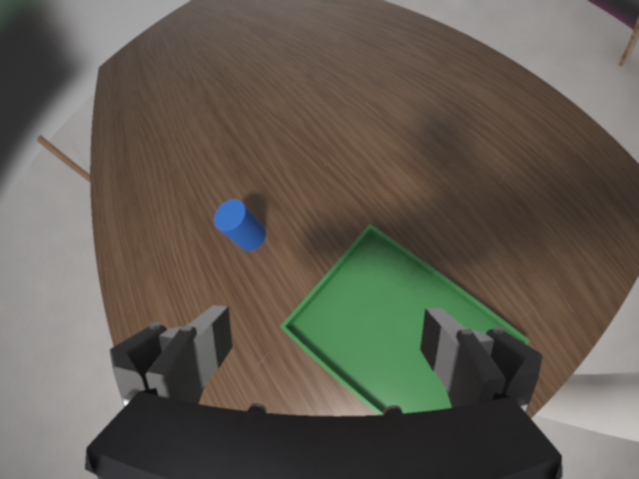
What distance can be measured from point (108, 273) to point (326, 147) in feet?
1.291

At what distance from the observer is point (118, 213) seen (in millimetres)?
445

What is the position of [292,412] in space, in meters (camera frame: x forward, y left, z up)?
(0.265, 0.028, -0.174)

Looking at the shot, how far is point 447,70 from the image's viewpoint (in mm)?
400

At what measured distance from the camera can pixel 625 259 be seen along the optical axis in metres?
0.227

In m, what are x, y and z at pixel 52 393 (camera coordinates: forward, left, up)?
(1.307, 1.893, -1.094)

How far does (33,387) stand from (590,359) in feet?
11.452

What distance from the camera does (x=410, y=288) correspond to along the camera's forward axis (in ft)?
0.937

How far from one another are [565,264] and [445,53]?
1.291 ft

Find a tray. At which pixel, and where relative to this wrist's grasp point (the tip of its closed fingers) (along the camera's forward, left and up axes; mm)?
(382, 323), offset (139, -58, -37)

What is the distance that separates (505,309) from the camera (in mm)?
255

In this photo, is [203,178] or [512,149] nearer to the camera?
[512,149]

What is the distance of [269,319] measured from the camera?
0.310 meters

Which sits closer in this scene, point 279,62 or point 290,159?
point 290,159

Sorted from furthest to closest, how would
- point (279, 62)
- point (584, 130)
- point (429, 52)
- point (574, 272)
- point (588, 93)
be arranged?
point (588, 93), point (279, 62), point (429, 52), point (584, 130), point (574, 272)

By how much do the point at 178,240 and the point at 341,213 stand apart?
22.8cm

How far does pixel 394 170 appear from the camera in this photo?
1.138 ft

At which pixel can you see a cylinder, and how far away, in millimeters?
(240, 225), 299 millimeters

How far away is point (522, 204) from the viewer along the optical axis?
0.291 m
